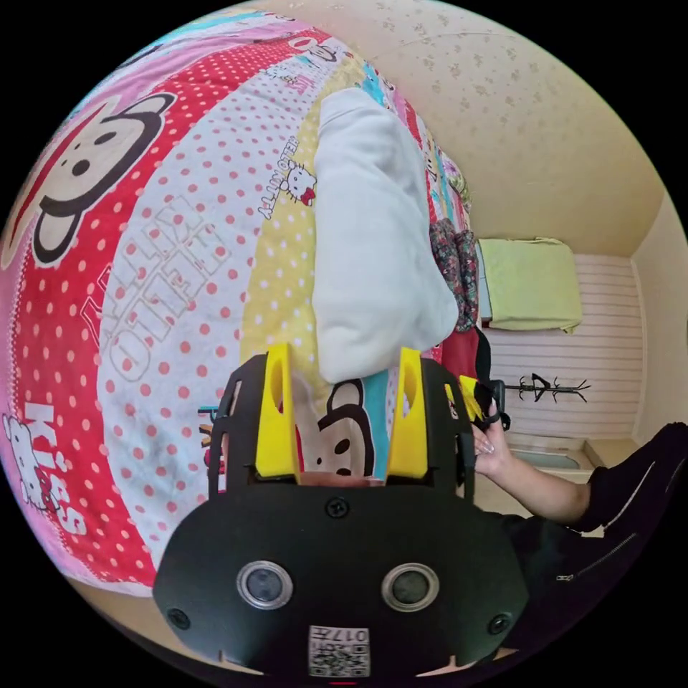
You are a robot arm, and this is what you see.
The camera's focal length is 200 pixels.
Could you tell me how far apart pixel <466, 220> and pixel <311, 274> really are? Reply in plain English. I get 150.1 cm.
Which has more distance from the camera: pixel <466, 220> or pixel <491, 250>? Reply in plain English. Pixel <491, 250> is further.
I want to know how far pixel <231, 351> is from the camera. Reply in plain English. It's 14.2 cm away.
